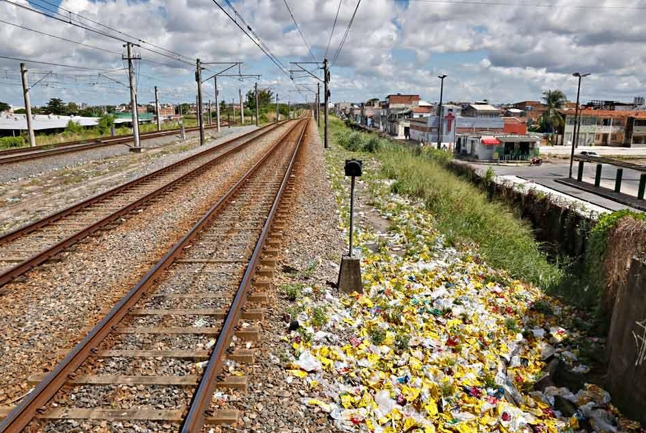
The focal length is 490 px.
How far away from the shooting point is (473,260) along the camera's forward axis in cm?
1027

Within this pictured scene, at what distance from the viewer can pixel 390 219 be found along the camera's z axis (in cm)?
1277

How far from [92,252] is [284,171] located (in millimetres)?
11724

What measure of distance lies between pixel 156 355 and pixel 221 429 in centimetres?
140

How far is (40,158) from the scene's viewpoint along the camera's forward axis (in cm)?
2544

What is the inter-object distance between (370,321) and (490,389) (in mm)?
1805

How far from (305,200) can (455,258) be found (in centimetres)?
537

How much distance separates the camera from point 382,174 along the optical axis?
2077 cm

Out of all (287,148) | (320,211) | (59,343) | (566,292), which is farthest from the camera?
(287,148)

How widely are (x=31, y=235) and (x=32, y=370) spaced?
6081mm

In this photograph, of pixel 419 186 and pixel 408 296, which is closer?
pixel 408 296

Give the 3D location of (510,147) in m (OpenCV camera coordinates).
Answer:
(22.69, -8.31, 59.21)

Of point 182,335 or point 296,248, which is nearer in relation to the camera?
point 182,335

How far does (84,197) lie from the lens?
1451 centimetres

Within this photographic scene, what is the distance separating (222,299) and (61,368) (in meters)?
2.32

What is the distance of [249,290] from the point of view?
7.02 m

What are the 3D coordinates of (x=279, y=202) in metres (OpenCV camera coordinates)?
(-1.18, -0.40, 13.52)

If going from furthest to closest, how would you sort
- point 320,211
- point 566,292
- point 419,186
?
point 419,186 → point 320,211 → point 566,292

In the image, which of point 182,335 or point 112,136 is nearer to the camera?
point 182,335

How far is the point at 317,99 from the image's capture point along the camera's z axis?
198 ft

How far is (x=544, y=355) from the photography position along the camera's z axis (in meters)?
6.62

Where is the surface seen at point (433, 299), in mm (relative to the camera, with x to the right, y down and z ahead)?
(1776, 1334, 7862)

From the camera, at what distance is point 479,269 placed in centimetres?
974
